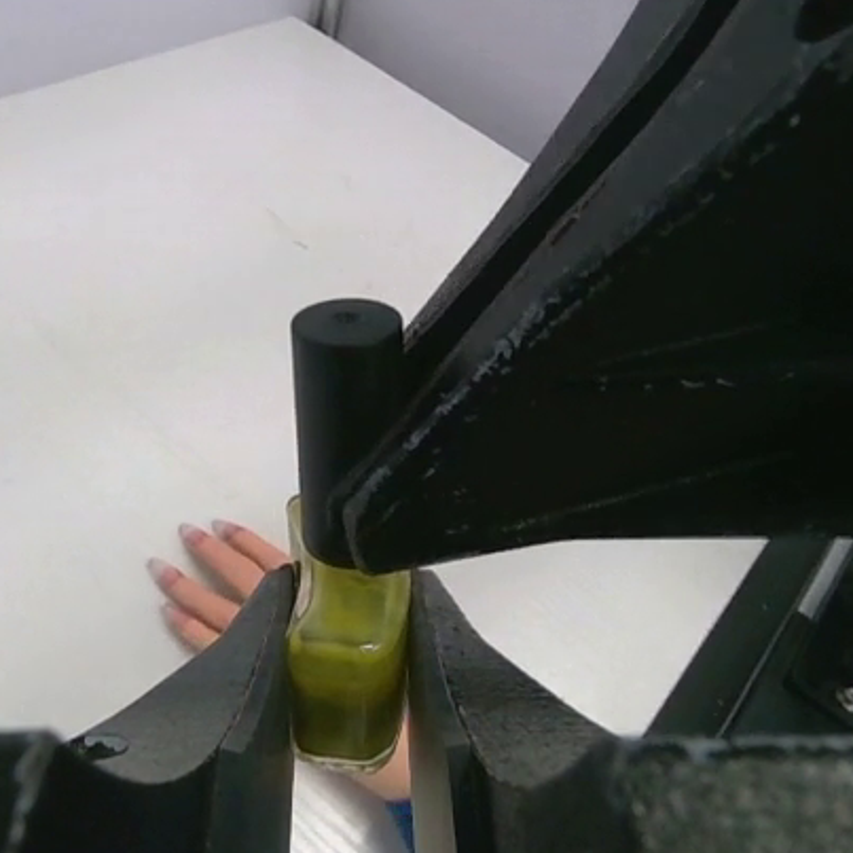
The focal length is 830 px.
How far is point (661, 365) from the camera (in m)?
0.098
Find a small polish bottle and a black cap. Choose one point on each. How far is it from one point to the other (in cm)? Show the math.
Small polish bottle: pixel (348, 629), depth ~ 11.3 cm
Black cap: pixel (348, 339), depth ~ 10.1 cm
Gap across the image ~ 3.7 cm
Depth gap = 11.3 - 10.1 = 1.2 cm
Total distance = sqrt(gap across the image**2 + depth gap**2) = sqrt(3.7**2 + 1.2**2) = 3.9 cm
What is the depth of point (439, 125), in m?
0.822
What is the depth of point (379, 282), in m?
0.655
